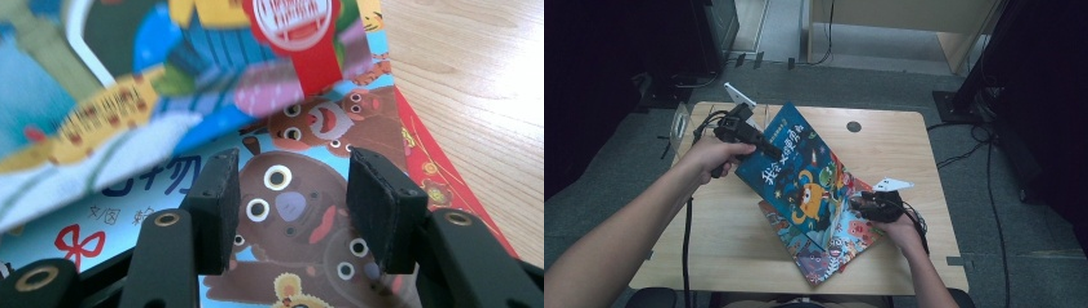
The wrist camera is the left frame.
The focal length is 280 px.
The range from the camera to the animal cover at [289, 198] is 0.114m.
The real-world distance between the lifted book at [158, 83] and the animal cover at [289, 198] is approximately 0.067m.
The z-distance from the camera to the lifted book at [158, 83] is 0.104m.
